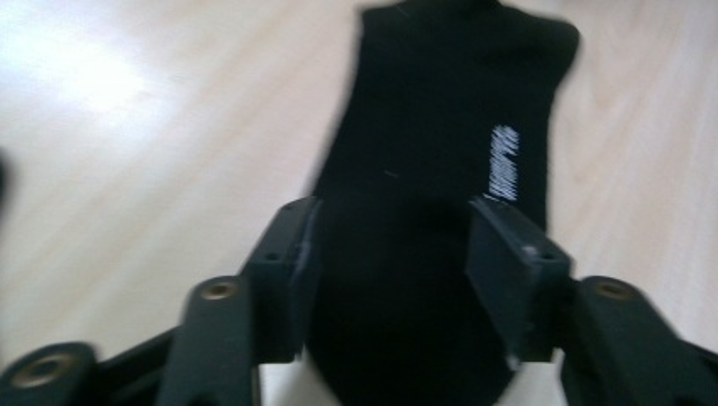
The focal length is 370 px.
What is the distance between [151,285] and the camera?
4.65 inches

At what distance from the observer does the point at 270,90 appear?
15.9 centimetres

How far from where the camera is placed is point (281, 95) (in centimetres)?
15.8

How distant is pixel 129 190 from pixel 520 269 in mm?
133

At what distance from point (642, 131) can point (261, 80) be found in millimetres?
165

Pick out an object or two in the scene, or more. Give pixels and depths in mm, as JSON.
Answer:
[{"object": "printed sock", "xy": [441, 102], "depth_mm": 146}]

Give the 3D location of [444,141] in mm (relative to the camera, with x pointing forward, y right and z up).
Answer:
(131, 30, 22)

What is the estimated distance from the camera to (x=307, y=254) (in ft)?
0.269

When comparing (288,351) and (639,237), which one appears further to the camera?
(639,237)

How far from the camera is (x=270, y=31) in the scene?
17.8cm

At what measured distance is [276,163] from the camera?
0.142 metres

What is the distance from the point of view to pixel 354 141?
0.457 feet

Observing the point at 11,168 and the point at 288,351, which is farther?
the point at 11,168

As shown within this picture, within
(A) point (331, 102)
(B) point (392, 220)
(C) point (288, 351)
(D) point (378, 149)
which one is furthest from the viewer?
(A) point (331, 102)

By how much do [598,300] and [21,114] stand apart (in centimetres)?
20.7

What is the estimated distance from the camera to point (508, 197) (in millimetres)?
118

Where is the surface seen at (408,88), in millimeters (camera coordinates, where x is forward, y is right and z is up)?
(154, 21, 48)

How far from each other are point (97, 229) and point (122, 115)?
0.052 m
